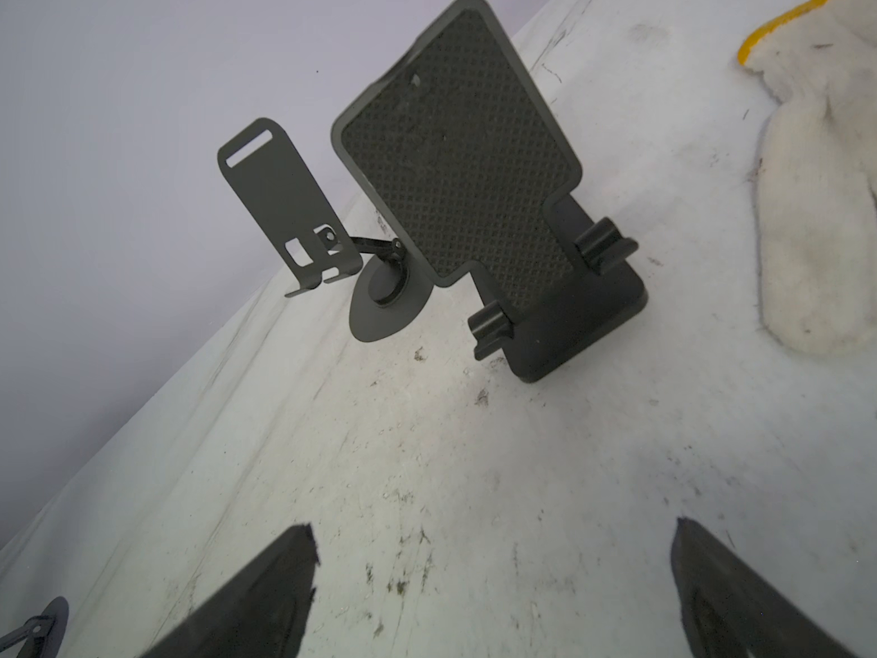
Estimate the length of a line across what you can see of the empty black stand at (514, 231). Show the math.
Physical size ≈ 12.5 cm
Opposite edges: (400, 61), (589, 343)
Size in the image = sqrt((589 - 400)^2 + (343 - 61)^2) = 339 px
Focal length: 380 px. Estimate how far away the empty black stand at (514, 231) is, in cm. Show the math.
Depth = focal length * physical size / size in the image = 380 * 12.5 / 339 = 14.0 cm
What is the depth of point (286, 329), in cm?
33.3
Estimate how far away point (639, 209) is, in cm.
19.2
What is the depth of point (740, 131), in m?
0.180
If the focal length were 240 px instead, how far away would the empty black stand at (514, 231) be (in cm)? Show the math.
Depth = focal length * physical size / size in the image = 240 * 12.5 / 339 = 8.8 cm
